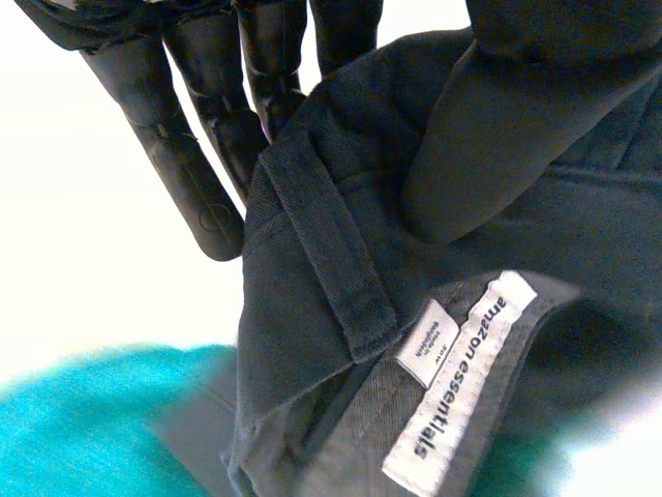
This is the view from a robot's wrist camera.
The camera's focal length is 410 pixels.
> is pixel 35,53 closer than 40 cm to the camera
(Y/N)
N
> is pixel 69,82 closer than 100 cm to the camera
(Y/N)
Y
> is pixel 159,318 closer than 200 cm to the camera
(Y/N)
Y
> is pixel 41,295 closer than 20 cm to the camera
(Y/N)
N
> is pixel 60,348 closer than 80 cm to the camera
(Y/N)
Y
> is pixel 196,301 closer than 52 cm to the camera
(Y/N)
N
